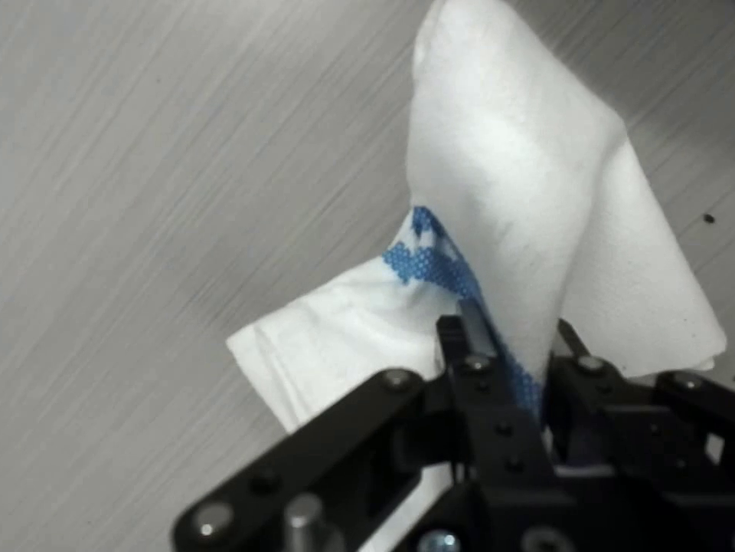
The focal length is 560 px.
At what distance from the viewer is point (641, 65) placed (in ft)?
0.643

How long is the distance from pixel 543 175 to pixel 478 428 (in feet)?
0.251

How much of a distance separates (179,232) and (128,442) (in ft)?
0.364

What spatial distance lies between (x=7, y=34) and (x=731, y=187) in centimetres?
27.7

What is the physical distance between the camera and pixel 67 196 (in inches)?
9.24

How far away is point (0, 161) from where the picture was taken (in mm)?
233

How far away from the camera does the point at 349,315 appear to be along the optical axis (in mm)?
199

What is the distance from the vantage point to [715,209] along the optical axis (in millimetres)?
208

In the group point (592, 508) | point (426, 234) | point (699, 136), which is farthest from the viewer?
point (699, 136)

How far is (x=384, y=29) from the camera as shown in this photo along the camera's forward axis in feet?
0.660

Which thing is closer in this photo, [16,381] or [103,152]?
[103,152]

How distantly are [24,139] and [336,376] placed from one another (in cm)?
15.5

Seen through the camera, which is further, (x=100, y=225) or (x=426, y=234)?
(x=100, y=225)

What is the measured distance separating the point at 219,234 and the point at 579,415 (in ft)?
0.545

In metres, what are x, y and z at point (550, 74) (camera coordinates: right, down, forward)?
(0.053, -0.058, 0.161)

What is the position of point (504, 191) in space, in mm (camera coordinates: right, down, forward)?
(37, -23, 148)

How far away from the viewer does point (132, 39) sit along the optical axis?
0.696ft

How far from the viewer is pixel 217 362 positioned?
25.3 cm

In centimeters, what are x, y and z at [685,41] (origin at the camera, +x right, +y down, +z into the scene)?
(11.1, -8.2, 19.2)

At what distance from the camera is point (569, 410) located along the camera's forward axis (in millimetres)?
118

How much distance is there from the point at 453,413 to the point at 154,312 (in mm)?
170

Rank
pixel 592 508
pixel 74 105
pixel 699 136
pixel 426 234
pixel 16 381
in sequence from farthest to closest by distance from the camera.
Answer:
pixel 16 381
pixel 74 105
pixel 699 136
pixel 426 234
pixel 592 508

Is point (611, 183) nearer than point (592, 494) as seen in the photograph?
No
